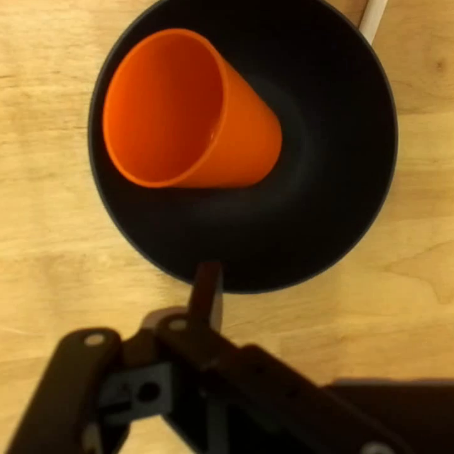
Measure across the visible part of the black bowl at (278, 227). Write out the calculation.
Actual span ≈ 17.1 cm
Edge pixels: (89, 146), (396, 146)
Span in the image = 396 − 89 = 307 px
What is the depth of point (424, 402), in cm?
9.1
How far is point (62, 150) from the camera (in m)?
0.305
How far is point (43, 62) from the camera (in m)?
0.292
